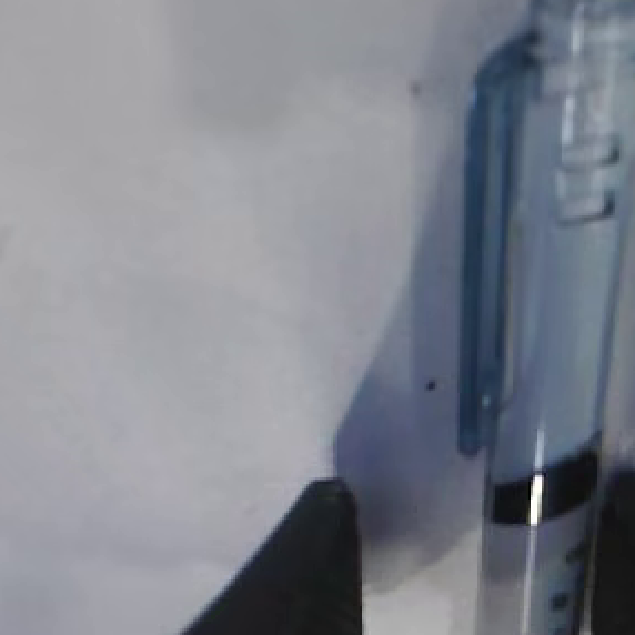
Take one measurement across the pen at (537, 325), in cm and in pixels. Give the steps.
True size: about 1.5 cm
Edge pixels: (461, 316), (611, 334)
Apparent size = sqrt((611 - 461)^2 + (334 - 316)^2) = 151 px
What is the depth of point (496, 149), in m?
0.099
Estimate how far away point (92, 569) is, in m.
0.133
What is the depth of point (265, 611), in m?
0.087
